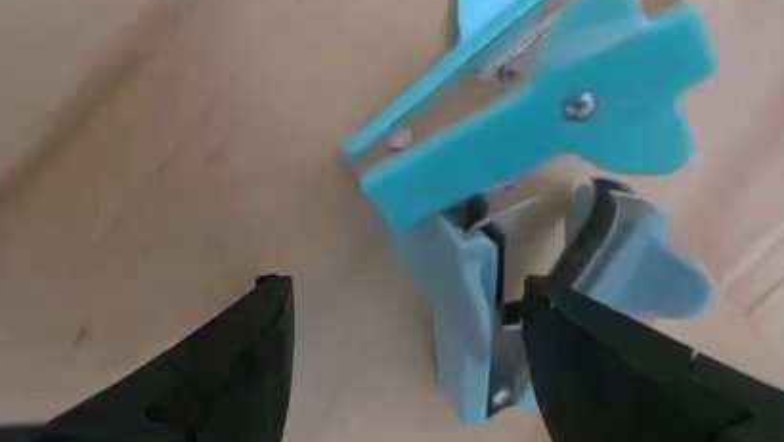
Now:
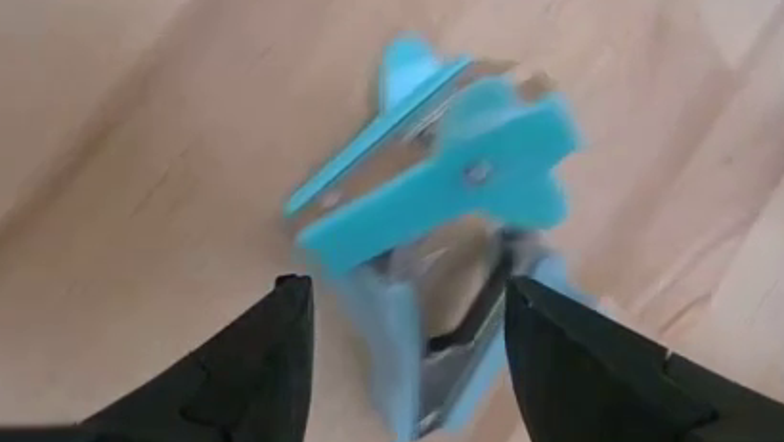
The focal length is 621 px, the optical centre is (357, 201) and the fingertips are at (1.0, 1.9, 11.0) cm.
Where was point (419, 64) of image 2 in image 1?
out of view
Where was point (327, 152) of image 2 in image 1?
[395, 86]
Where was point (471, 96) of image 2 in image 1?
[580, 8]
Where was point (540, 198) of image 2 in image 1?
[660, 135]
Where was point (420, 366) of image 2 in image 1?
[494, 335]
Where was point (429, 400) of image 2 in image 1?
[497, 377]
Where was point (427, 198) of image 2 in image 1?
[515, 137]
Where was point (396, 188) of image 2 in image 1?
[478, 126]
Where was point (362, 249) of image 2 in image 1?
[434, 198]
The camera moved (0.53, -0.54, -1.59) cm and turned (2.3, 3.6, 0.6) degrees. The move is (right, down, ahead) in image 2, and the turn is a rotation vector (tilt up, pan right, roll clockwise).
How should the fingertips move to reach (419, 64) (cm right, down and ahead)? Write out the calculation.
In image 1: out of view, so can't triangulate
Depth ≈ 13.4 cm
Right of the camera = (x - centre x) * depth / focal length = (419 - 357) * 13.4 / 621 = 1.3 cm
Down from the camera = (y - centre y) * depth / focal length = (64 - 201) * 13.4 / 621 = -3.0 cm
Offset = (right, down, depth) - fingertips = (1.3, -3.0, 13.4) - (1.0, 1.9, 11.0) = (0.3, -4.9, 2.4) cm
If I closed now, would that point be between the fingertips? no
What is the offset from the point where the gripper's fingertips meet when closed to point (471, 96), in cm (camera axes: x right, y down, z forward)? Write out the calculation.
In image 1: (580, 8)
Lens distortion: small
Without the rotation = (580, 8) rotated by (-2.3, -3.6, -0.6) degrees = (533, 37)
Shift in x = 533 - 471 = 62 px
Pixels from centre = 533 - 357 = 176 px
Depth = (focal length * move right - pixels from centre * move ahead) / shift = (621 * 0.53 - 176 * (-1.59)) / 62 = (329.13 - (-279.84)) / 62 = 608.97 / 62 = 9.8 cm
Right of the camera = (x - centre x) * depth / focal length = (471 - 357) * 9.8 / 621 = 1.8 cm
Down from the camera = (y - centre y) * depth / focal length = (96 - 201) * 9.8 / 621 = -1.7 cm
Offset = (right, down, depth) - fingertips = (1.8, -1.7, 9.8) - (1.0, 1.9, 11.0) = (0.8, -3.6, -1.2) cm
If I closed now, would that point be between the fingertips? no
